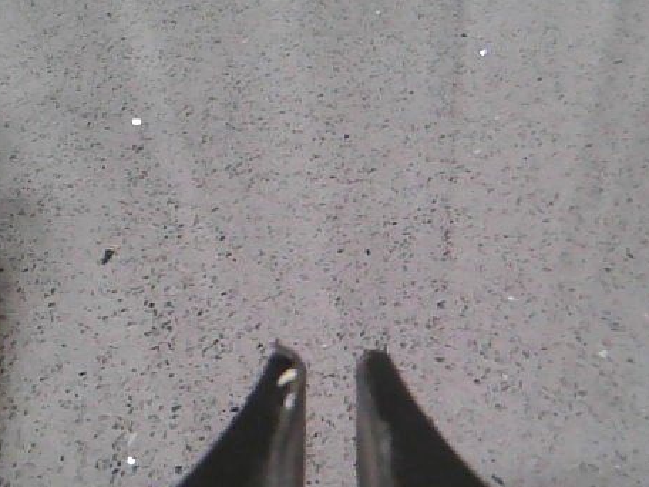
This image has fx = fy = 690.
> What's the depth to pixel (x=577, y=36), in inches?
around 15.5 inches
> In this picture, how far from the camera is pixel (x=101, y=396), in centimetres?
around 25.0 centimetres
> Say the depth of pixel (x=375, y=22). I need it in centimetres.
around 42.2 centimetres
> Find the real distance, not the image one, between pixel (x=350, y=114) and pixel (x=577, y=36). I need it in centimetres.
around 14.6 centimetres
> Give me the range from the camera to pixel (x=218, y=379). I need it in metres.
around 0.251 metres
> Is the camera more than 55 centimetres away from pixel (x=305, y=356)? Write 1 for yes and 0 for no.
0
